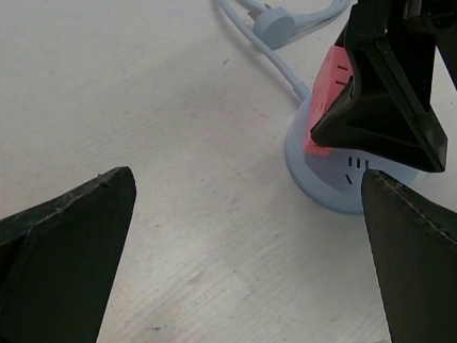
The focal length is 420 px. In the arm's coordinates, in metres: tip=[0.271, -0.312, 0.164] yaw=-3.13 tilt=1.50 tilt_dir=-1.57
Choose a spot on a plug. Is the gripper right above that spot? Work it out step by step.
Plug: at (275, 26)
Where the gripper would land: (212, 286)
Offset right in the image ≈ 0.035 m
Offset up in the image ≈ 0.212 m
Image right, in the arm's axes = (cos(yaw), sin(yaw)) = (cos(-3.13), sin(-3.13)) = (-1.000, -0.012)
Image up, in the arm's axes = (-sin(yaw), cos(yaw)) = (0.012, -1.000)
Move = offset right * image right + offset up * image up = 0.035 * (-1.000, -0.012) + 0.212 * (0.012, -1.000) = (-0.032, -0.212) m
New position = tip + move = (0.271, -0.312) + (-0.032, -0.212) = (0.239, -0.524) m
Length of the move = sqrt((-0.032)^2 + (-0.212)^2) = 0.214 m
Lined up (within 0.02 m)? 0.214 >= 0.02, so no
